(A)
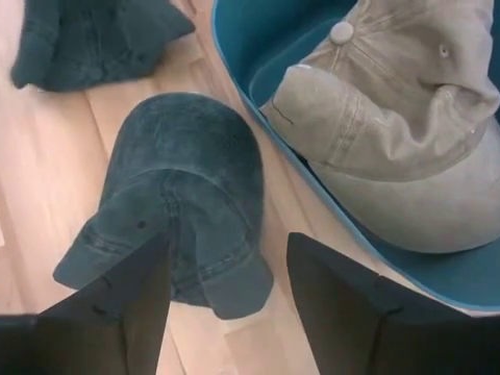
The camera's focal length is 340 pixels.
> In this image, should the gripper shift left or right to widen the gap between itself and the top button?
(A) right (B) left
B
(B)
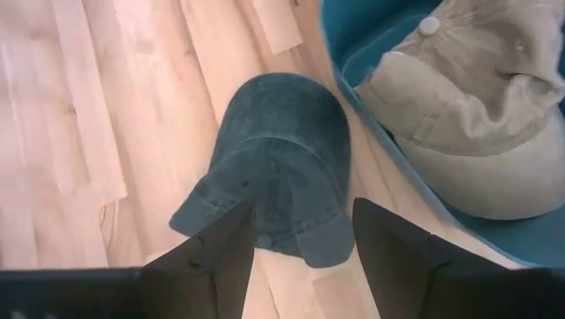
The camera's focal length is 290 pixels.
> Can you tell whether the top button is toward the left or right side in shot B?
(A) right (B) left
A
